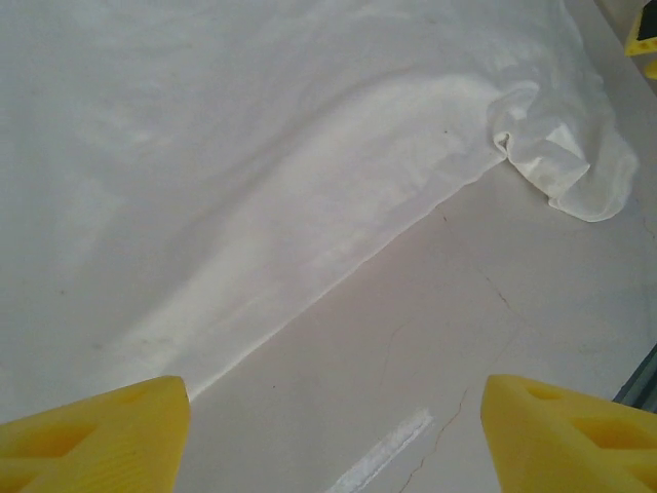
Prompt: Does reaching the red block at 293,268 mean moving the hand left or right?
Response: Red block not visible

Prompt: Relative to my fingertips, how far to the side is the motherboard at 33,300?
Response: No motherboard in this image

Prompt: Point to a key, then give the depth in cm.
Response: Can't see any key

